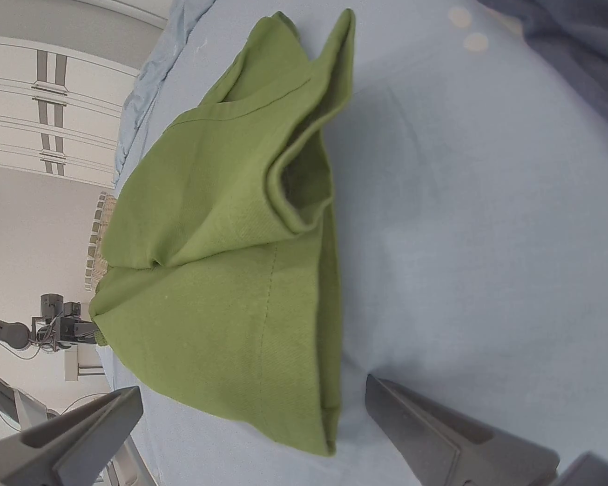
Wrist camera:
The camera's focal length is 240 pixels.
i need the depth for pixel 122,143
Pixel 122,143 sits about 83.5 centimetres away.

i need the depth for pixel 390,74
Pixel 390,74 sits about 9.4 centimetres away.

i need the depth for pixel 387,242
Pixel 387,242 sits about 8.4 centimetres away.

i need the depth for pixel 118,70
Pixel 118,70 sits about 91.2 centimetres away.

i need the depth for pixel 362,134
Pixel 362,134 sits about 9.8 centimetres away.

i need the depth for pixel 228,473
Pixel 228,473 sits about 10.6 centimetres away.

